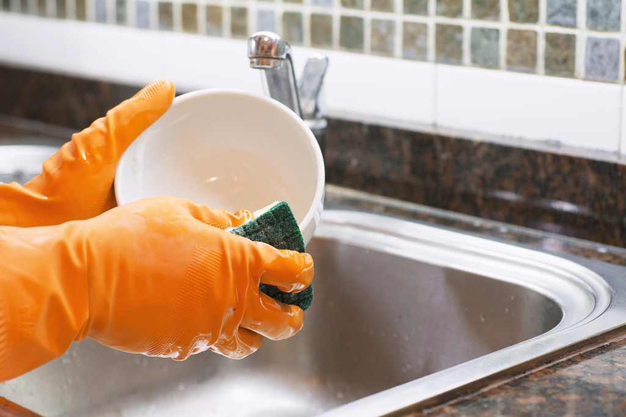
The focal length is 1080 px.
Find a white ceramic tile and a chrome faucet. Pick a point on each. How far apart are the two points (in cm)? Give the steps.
White ceramic tile: at (530, 106), depth ≈ 96.9 cm
Chrome faucet: at (285, 79), depth ≈ 92.9 cm
Offset in the image plane ≈ 21.9 cm
Depth offset = 96.9 - 92.9 = 4.0 cm
Straight-line distance = √(offset in the image plane² + depth offset²) = √(21.9² + 4.0²) = 22.3 cm
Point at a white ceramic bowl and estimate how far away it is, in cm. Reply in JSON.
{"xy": [228, 156], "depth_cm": 90.6}
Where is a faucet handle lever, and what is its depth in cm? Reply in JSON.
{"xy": [312, 85], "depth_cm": 97.1}
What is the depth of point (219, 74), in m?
1.207
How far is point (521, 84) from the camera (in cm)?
96.7
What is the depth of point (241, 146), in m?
0.900
